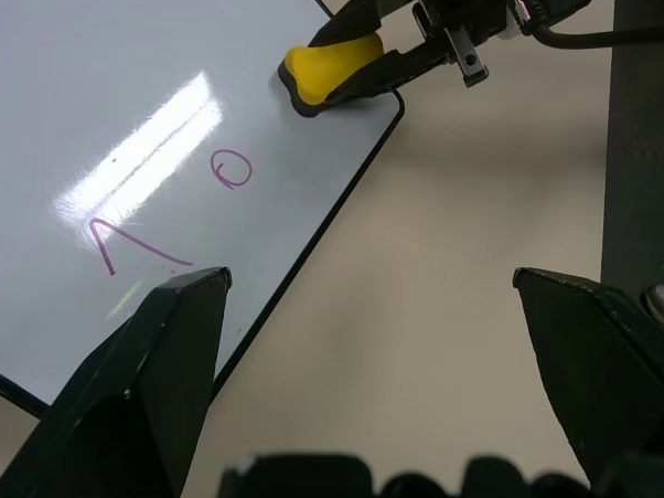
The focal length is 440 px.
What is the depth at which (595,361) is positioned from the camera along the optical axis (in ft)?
0.235

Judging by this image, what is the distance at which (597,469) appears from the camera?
71 millimetres

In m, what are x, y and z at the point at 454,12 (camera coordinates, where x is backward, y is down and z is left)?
(-0.203, -0.112, -0.058)

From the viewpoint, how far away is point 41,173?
159mm

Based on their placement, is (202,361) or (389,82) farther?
(389,82)

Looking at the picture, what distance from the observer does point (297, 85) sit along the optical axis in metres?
0.236

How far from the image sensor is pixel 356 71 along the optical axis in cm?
23.2

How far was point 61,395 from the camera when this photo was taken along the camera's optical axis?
60 mm

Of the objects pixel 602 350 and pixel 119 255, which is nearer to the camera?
pixel 602 350

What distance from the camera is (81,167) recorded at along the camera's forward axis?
0.551 feet

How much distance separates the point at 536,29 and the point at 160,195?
0.593 feet

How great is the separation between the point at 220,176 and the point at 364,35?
0.381ft

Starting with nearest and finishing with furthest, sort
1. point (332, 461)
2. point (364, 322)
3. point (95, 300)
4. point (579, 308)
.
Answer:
point (332, 461) → point (579, 308) → point (95, 300) → point (364, 322)

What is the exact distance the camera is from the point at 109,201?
0.172m

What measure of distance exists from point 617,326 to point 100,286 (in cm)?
16.3

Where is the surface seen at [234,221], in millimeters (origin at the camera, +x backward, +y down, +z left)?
(-206, -13, 46)

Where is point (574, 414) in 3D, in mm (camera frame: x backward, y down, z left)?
(-78, 30, -44)

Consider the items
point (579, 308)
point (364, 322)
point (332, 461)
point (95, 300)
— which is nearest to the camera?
point (332, 461)

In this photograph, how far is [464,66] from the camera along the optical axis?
0.207 metres

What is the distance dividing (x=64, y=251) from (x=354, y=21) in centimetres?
17.9

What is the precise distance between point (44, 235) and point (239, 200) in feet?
0.269

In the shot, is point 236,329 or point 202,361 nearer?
point 202,361
